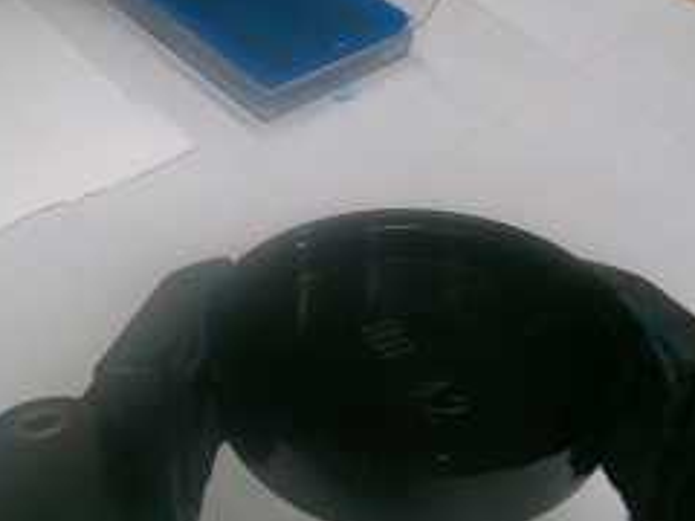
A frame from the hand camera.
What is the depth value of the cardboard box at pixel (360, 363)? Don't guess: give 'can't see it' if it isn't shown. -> can't see it
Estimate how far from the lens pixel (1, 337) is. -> 6.2 in
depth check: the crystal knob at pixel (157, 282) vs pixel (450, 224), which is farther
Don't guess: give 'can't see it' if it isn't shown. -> can't see it
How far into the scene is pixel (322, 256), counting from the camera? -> 4.6 in
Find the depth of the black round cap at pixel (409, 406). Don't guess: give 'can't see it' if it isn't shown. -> 3.7 in
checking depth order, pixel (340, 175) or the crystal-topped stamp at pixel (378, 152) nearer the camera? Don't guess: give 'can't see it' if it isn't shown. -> can't see it
